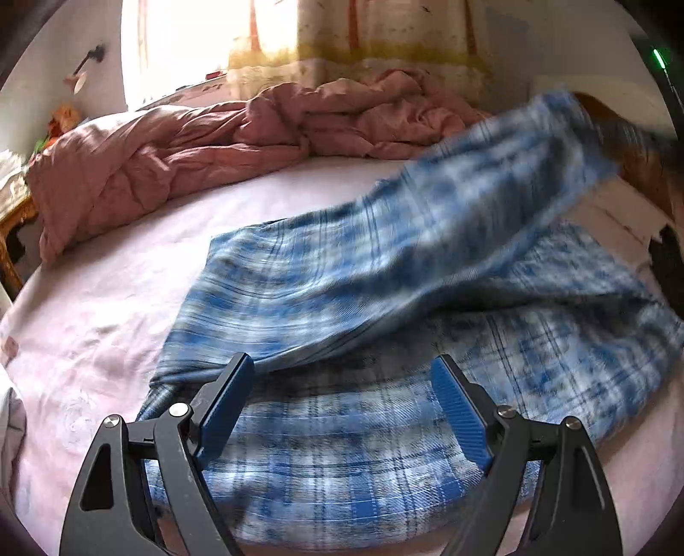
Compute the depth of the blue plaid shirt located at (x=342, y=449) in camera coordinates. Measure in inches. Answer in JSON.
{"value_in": 4.9}

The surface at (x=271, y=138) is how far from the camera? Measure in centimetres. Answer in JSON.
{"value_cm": 54.7}

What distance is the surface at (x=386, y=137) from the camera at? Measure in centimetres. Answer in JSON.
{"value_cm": 56.5}

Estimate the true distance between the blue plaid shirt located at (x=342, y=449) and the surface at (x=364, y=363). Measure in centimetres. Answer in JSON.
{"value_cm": 5.8}

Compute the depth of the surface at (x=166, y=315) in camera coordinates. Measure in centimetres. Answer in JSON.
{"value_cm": 22.4}

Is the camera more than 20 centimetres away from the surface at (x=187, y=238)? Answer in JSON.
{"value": true}

